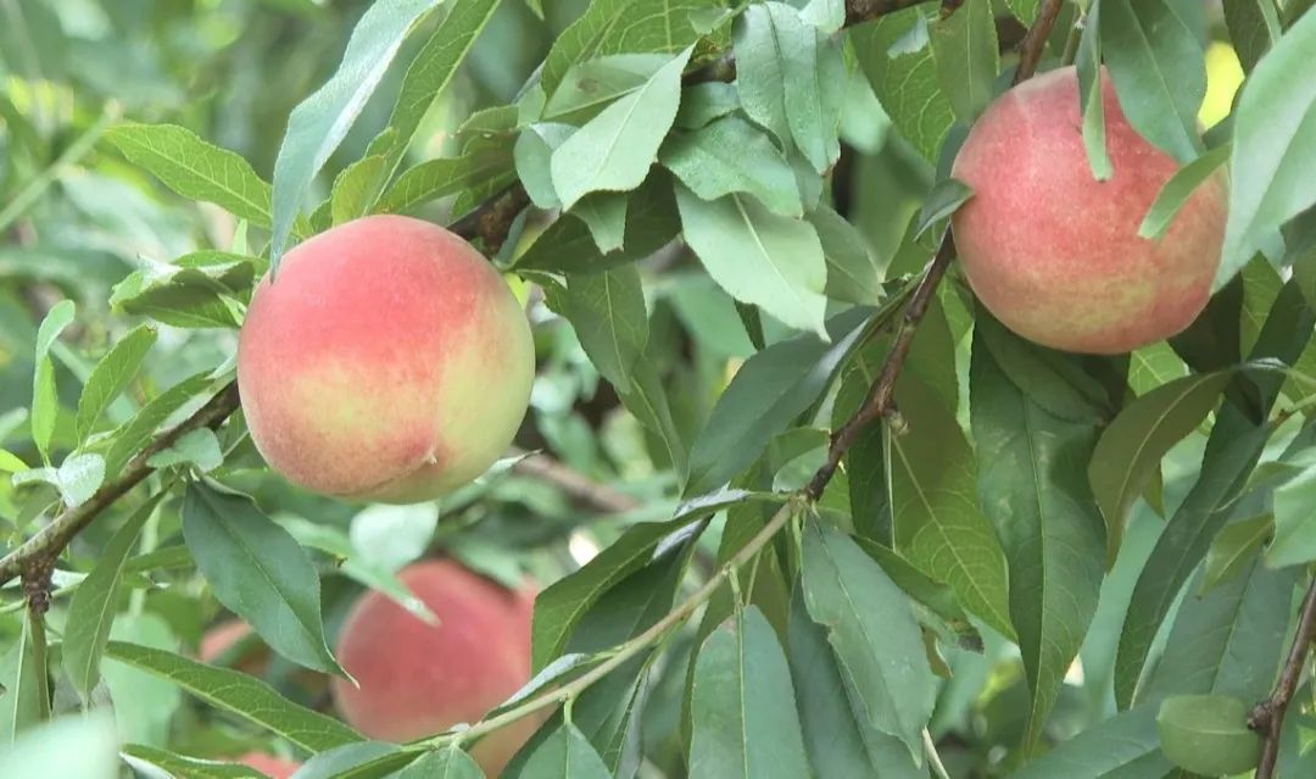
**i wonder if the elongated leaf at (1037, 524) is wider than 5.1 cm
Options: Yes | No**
No

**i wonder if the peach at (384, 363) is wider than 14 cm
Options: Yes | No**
No

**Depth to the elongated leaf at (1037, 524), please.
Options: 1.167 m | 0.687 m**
0.687 m

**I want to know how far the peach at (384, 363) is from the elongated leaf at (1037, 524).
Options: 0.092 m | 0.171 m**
0.171 m

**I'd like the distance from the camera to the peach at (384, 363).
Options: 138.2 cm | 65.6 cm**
65.6 cm

